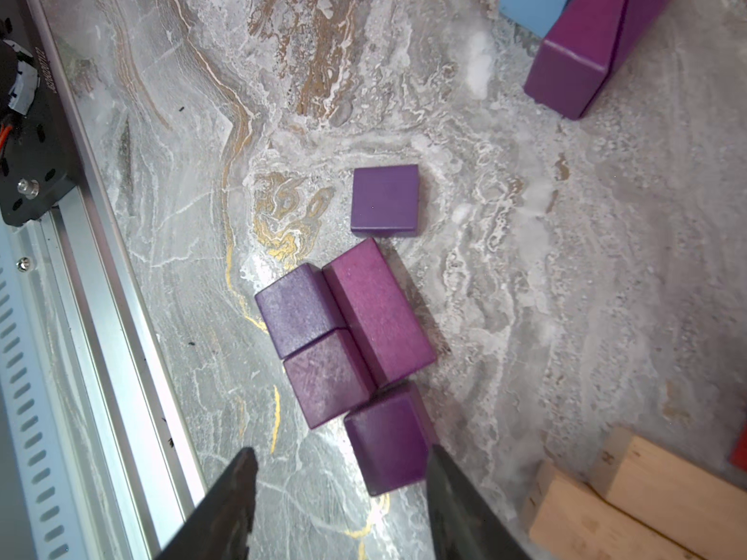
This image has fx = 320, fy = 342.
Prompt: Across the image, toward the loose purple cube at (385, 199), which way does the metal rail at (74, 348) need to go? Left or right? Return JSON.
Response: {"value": "right"}

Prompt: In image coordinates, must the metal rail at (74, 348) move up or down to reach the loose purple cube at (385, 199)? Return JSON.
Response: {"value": "up"}

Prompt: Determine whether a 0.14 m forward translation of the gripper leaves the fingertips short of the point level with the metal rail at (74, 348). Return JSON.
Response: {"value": false}

